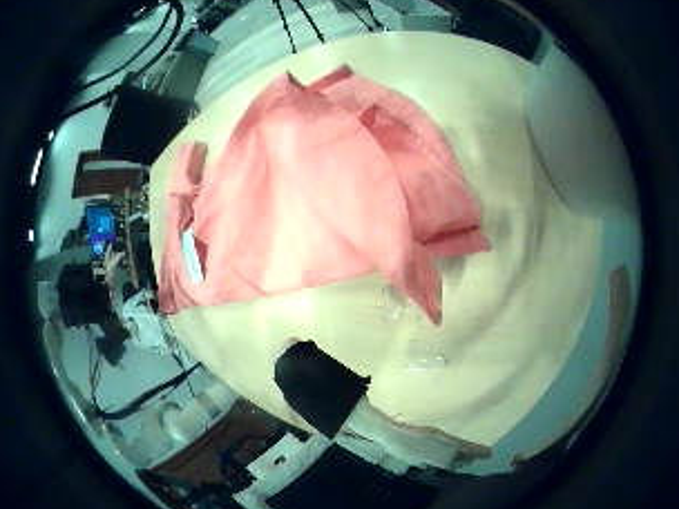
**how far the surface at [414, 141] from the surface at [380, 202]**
approximately 7.9 centimetres

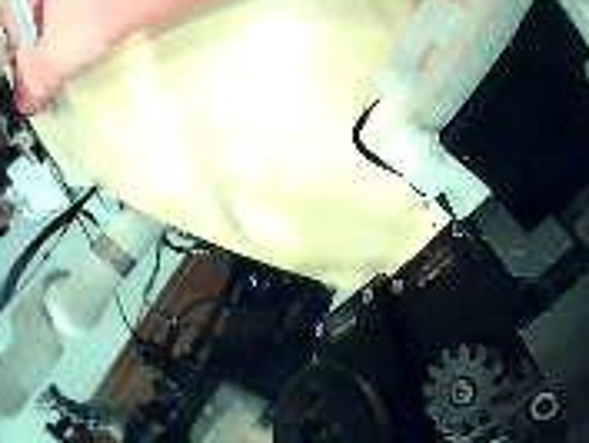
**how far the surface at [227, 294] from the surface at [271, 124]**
approximately 38.0 centimetres

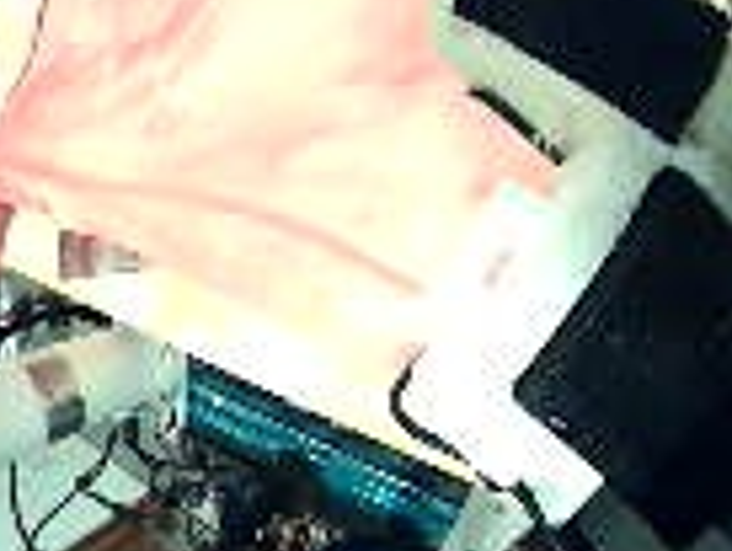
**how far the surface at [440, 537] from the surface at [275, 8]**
approximately 46.1 centimetres

